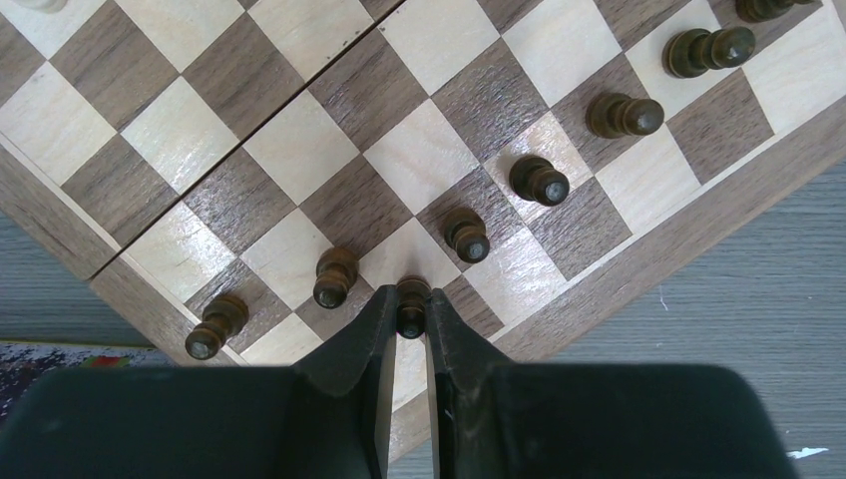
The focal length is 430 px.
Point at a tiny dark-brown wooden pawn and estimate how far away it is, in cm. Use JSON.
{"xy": [339, 261], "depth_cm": 15.5}
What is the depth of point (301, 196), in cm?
15.6
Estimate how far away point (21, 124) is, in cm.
14.5
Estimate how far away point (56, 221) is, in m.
0.15
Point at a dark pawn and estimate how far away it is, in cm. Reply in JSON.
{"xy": [700, 50], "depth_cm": 13.2}
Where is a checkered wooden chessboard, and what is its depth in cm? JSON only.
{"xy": [459, 89], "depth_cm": 14.7}
